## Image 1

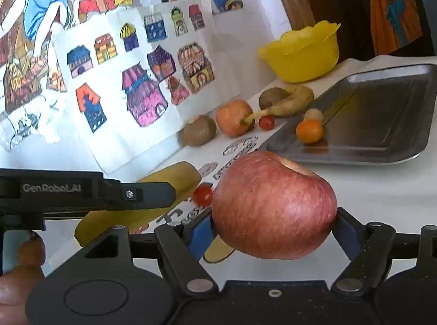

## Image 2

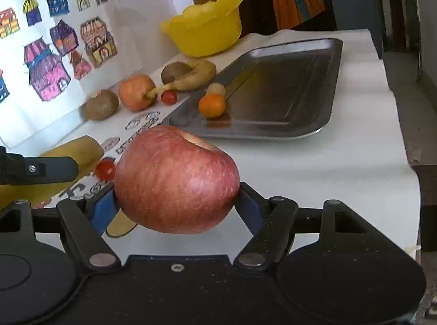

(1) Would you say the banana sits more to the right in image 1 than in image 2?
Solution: yes
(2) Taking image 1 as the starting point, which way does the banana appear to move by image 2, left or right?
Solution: left
